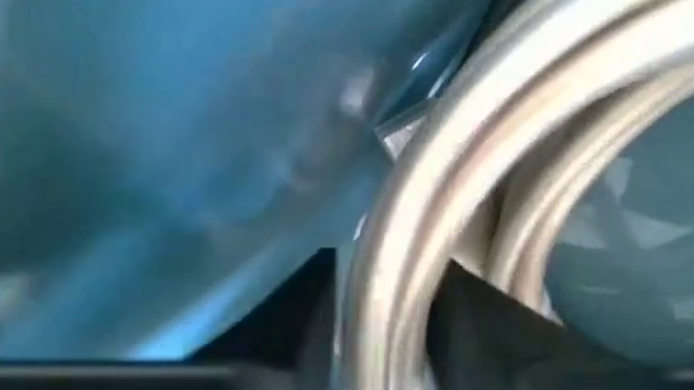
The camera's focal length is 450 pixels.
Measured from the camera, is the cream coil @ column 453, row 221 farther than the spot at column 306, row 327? yes
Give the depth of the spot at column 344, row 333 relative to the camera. 3.7 inches
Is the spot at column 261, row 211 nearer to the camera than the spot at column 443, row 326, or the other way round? the spot at column 443, row 326
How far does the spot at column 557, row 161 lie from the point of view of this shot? 3.9 inches
